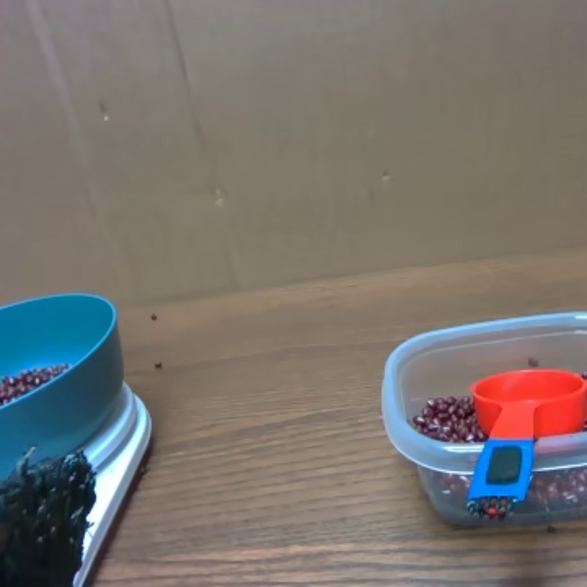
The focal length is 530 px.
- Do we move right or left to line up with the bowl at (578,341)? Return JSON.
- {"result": "right"}
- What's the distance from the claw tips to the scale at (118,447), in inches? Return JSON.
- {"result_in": 12.5}
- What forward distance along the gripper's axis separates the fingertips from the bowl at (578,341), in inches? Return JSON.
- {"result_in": 8.8}
